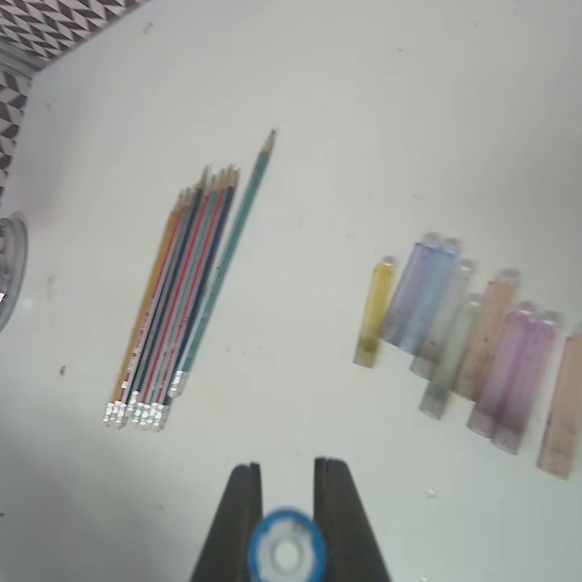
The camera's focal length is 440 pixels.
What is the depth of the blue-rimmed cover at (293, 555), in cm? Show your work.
Physical size ~ 1.2 cm
Opposite edges: (248, 561), (325, 551)
Apparent size = sqrt((325 - 248)**2 + (561 - 551)**2) = 78 px
Distance = focal length * physical size / apparent size = 440 * 1.2 / 78 = 6.8 cm
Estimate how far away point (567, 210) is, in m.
0.182
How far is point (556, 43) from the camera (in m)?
0.201
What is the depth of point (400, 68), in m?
0.253
